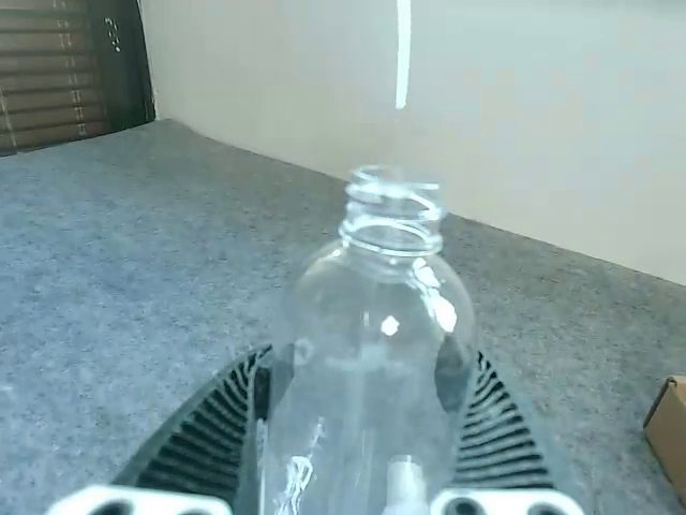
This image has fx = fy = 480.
Prompt: The surface at (135, 414) vs the surface at (69, 40): is the first one nearer the camera? Write 1 for yes and 0 for no.
Response: 1

Prompt: depth of the surface at (238, 412)
Reply in plain English.
Response: That's 93 millimeters.

Prompt: which one closer to camera, the surface at (565, 87) or the surface at (293, 370)? Reply in plain English.
Response: The surface at (293, 370) is closer to the camera.

